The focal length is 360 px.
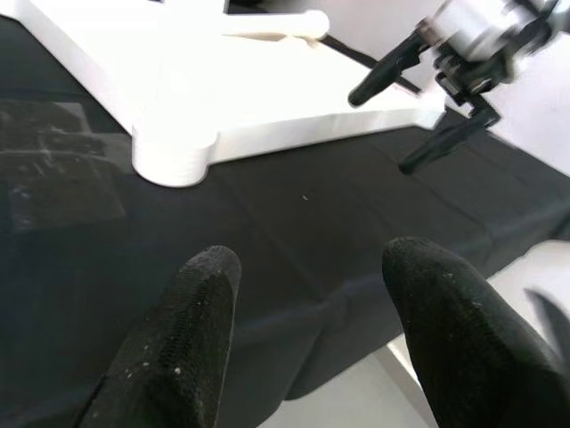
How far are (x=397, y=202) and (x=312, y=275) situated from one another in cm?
16.0

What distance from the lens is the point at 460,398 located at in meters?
0.065

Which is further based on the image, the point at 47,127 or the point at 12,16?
the point at 12,16

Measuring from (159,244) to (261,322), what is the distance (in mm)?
79

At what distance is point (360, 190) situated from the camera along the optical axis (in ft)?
1.187

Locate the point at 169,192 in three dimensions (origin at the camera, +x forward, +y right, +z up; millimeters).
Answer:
(265, -89, 15)

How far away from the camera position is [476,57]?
24.1cm

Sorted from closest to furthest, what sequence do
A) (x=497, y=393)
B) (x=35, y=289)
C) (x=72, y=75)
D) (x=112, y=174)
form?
(x=497, y=393)
(x=35, y=289)
(x=112, y=174)
(x=72, y=75)

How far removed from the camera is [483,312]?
64 millimetres

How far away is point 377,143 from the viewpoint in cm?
48.0

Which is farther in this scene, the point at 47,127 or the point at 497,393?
the point at 47,127

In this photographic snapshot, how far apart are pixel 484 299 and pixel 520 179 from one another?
572mm

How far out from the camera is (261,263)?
0.242 m

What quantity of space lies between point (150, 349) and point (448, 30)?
0.259 metres

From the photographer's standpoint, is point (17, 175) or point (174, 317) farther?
point (17, 175)

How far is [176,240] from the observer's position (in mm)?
232

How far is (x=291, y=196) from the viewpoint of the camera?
31.2cm

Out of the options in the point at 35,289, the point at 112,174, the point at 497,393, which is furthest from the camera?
the point at 112,174

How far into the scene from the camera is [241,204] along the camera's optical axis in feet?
0.921

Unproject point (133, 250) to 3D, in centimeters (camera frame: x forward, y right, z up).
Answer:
(21.6, -9.5, -2.2)

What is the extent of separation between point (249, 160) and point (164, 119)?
0.095m

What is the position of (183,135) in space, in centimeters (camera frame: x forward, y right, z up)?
(26.2, -7.8, 5.7)

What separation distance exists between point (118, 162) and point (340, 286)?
0.188 metres
